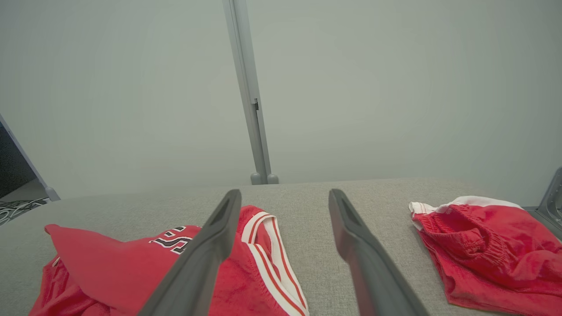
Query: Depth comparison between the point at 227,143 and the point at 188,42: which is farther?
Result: the point at 227,143
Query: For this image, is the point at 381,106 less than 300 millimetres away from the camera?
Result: no
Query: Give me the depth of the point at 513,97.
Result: 574 millimetres
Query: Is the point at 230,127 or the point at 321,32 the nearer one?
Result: the point at 321,32
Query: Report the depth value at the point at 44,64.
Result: 698 millimetres
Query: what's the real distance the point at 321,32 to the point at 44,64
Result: 923 millimetres
